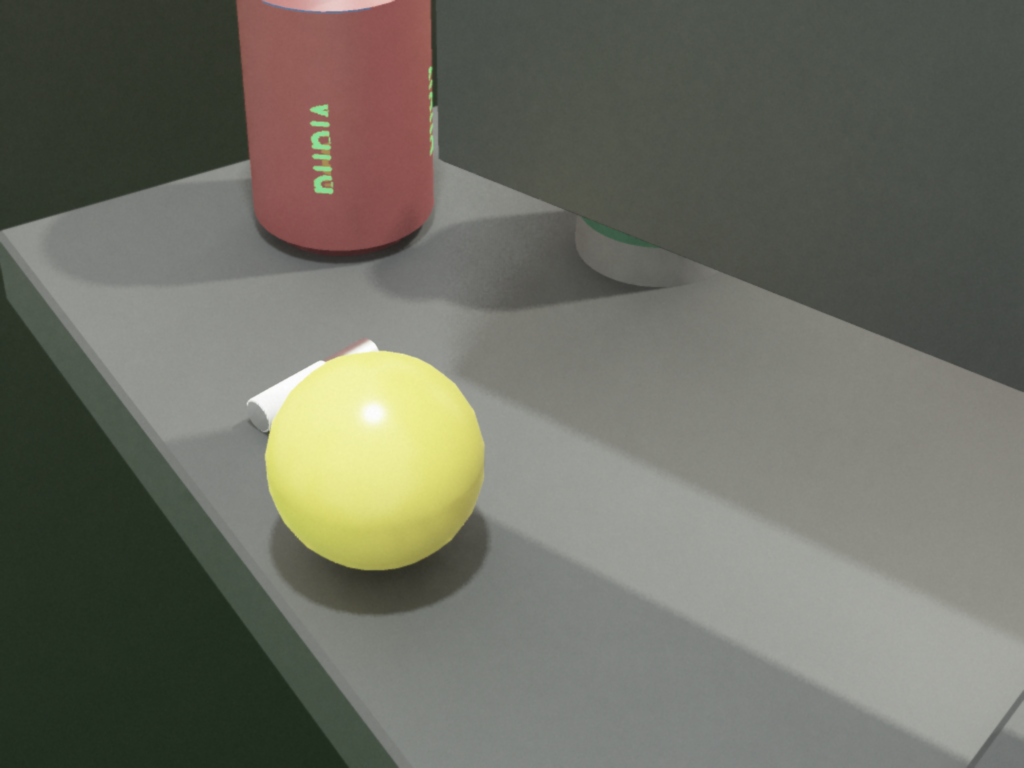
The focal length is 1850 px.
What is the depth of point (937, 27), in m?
0.388
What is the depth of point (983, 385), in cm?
55.8
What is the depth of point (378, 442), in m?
0.453
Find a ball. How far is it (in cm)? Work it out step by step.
Location: (375, 460)
Opposite edges: (374, 351), (374, 569)
Apparent size = 569 - 351 = 218 px
Real size ≈ 5.5 cm
Depth = focal length * real size / apparent size = 1850 * 5.5 / 218 = 46.7 cm
